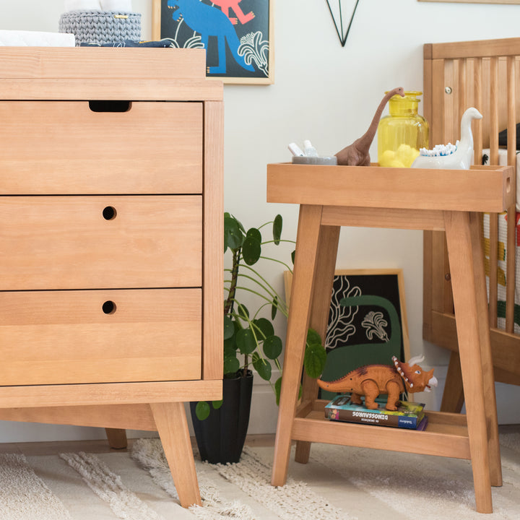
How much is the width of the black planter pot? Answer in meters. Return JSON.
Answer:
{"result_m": 0.13}
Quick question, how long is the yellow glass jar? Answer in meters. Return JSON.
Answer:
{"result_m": 0.16}
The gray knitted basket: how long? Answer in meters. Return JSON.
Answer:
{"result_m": 0.16}
